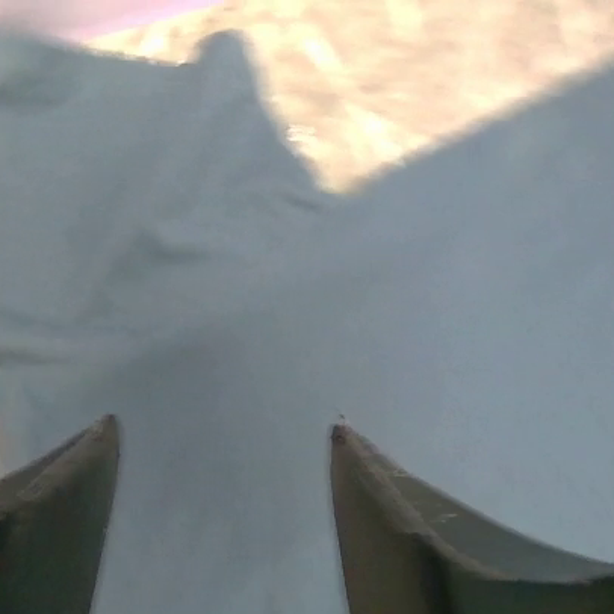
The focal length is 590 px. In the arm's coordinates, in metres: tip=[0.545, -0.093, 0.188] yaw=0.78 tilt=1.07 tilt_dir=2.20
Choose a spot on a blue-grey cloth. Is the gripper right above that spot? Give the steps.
Blue-grey cloth: at (508, 309)
Going straight down, the gripper lands at: (148, 450)
Gap right in the picture ≈ 0.231 m
Gap up in the picture ≈ 0.096 m
Picture right, in the arm's axes = (cos(yaw), sin(yaw)) = (cos(0.78), sin(0.78)) = (0.711, 0.703)
Picture up, in the arm's axes = (-sin(yaw), cos(yaw)) = (-0.703, 0.711)
Move = gap right · picture right + gap up · picture up = 0.231 · (0.711, 0.703) + 0.096 · (-0.703, 0.711) = (0.097, 0.231) m
Goal = tip + move = (0.545, -0.093) + (0.097, 0.231) = (0.642, 0.138) m
Length of the move = √(0.097² + 0.231²) = 0.251 m
Lined up (within 0.02 m)? 0.251 ≥ 0.02, so no
